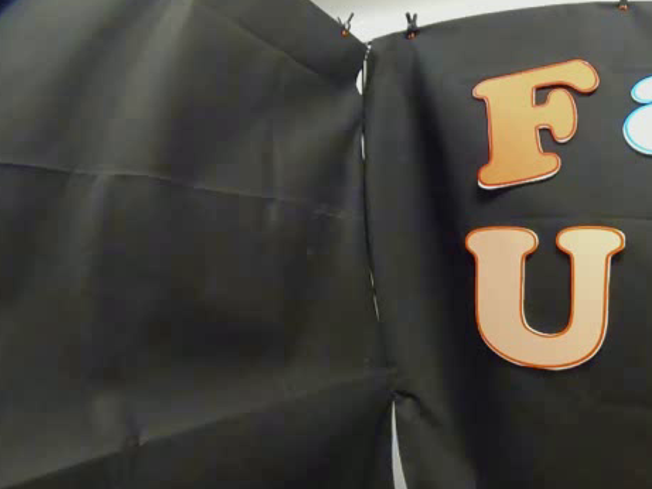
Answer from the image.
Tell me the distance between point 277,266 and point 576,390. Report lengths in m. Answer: 0.655 meters.
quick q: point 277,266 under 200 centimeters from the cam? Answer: Yes.
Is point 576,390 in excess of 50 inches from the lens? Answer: No.
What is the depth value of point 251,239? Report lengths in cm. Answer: 86.1 centimeters.
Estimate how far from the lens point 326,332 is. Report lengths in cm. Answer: 94.3 centimeters.
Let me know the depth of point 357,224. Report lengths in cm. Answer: 112.1 centimeters.
